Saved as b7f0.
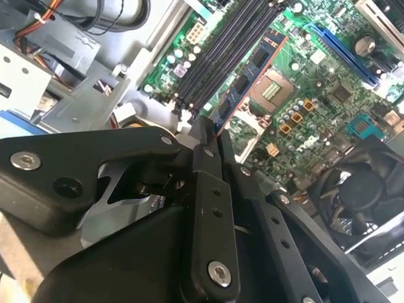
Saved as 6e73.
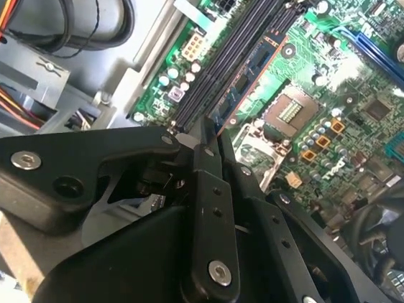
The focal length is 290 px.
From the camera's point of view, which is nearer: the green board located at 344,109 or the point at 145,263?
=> the point at 145,263
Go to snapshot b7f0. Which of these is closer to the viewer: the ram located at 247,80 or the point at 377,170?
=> the ram located at 247,80
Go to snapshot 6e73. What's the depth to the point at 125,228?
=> 7.4cm
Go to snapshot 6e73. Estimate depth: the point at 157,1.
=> 21.9cm
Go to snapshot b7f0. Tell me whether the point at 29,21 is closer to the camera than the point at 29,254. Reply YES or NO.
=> NO
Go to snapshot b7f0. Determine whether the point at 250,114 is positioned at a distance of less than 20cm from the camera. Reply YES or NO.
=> NO
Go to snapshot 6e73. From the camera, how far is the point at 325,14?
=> 21.7cm
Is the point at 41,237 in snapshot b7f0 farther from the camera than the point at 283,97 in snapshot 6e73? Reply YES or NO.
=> NO
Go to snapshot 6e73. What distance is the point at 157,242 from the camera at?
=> 7.3cm
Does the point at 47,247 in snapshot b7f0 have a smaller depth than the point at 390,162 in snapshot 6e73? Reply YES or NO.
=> YES
